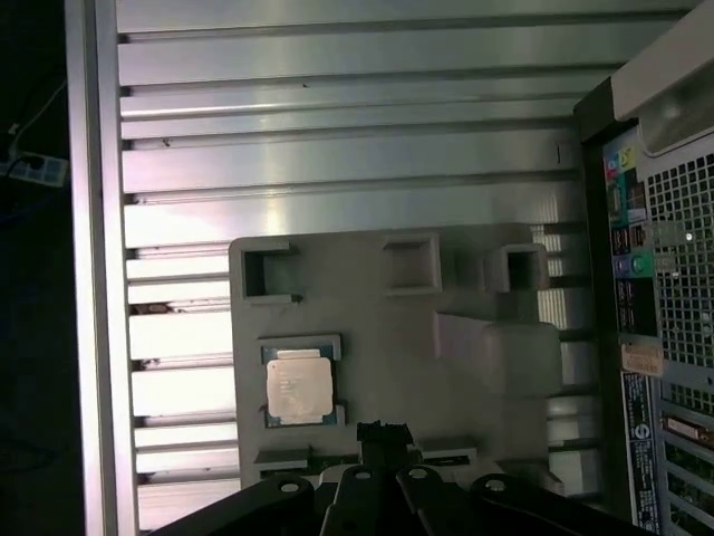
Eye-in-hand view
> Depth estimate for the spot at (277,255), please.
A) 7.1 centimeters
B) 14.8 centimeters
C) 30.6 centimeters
C
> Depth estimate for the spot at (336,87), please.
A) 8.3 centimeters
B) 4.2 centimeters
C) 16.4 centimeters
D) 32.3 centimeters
D
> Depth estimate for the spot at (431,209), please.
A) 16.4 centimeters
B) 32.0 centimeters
B
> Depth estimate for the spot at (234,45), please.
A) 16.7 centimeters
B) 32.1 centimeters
B
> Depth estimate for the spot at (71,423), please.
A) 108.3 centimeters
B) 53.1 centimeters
A
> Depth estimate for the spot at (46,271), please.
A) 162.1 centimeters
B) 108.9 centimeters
B
